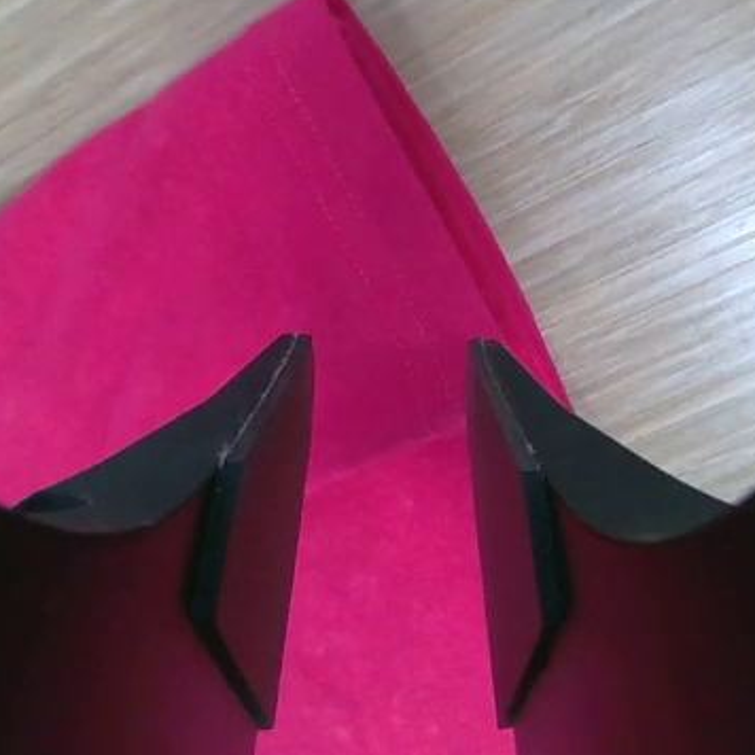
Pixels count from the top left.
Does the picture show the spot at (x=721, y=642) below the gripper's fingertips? Yes.
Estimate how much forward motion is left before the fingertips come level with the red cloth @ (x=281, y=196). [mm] 50 millimetres.
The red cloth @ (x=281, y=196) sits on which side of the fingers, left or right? Left.
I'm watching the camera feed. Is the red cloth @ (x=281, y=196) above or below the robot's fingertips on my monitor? Above.
